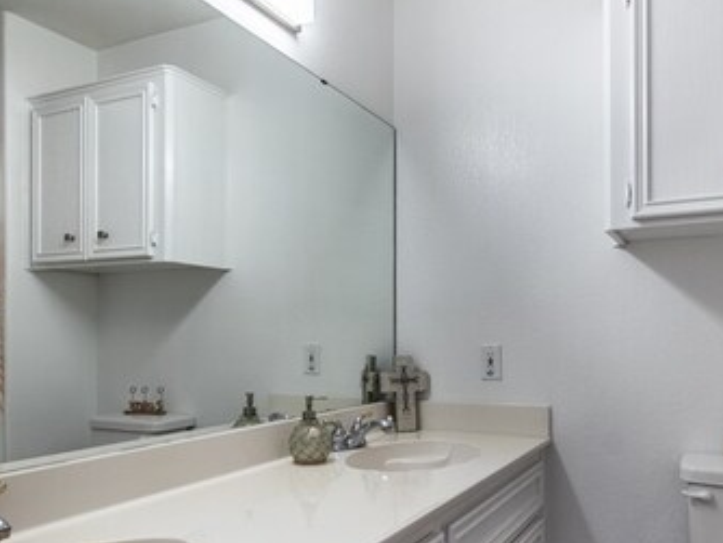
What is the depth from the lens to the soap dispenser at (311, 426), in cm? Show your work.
Edges: (312, 395), (308, 465)
Actual span across the view ~ 18.2 cm
Span in pixels = sqrt((312 - 308)**2 + (465 - 395)**2) = 70 px
Focal length ~ 580 px
Distance = focal length * actual span / span in pixels = 580 * 18.2 / 70 = 150.8 cm
